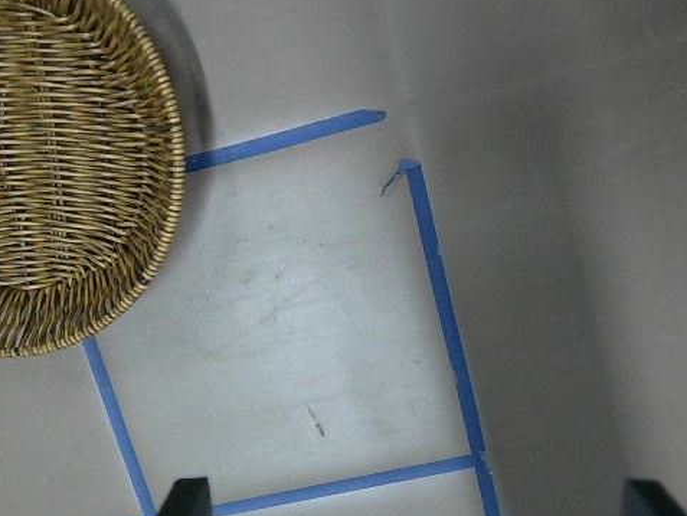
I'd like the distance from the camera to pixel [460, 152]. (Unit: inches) 16
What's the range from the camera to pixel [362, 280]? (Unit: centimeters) 43
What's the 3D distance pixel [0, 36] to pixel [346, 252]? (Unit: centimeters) 24
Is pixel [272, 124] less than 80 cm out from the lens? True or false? True
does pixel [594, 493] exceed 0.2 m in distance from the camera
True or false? True
